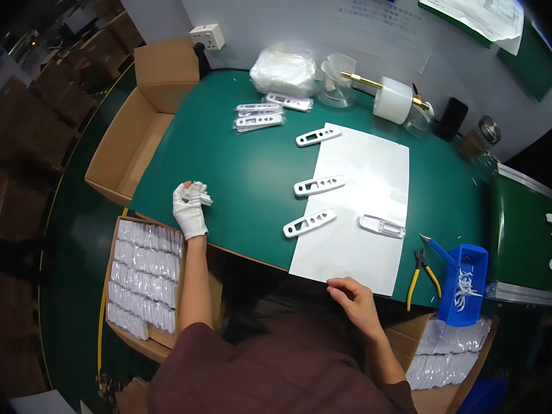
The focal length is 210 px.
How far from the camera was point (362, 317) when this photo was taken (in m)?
0.33

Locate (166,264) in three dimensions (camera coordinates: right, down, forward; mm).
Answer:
(-314, 164, 533)

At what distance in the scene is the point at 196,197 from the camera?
1.391ft

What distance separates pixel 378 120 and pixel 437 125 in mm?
224

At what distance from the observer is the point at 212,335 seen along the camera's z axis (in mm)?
342

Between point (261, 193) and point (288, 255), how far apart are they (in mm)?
159

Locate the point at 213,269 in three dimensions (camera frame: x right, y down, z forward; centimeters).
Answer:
(-18.9, 18.9, 60.3)

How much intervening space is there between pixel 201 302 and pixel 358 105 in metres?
0.65

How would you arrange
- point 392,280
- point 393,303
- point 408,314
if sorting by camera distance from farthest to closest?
point 393,303 → point 408,314 → point 392,280

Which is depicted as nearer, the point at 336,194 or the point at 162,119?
the point at 336,194

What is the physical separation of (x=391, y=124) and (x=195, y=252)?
61.1cm

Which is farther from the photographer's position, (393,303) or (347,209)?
(393,303)

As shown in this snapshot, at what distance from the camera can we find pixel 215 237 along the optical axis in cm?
48.8

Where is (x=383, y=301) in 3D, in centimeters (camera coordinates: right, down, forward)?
(32.0, 27.6, 52.4)

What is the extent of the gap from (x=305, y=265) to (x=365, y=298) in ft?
0.49

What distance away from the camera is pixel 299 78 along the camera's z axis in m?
0.50

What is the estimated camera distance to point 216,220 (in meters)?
0.50

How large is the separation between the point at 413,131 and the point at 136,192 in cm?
85.7

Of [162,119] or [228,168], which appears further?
[162,119]

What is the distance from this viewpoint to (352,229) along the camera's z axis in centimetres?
44.5

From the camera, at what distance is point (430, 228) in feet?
1.43

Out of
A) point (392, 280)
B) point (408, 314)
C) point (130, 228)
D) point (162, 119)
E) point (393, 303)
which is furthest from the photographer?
point (162, 119)

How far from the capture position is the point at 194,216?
42.1cm
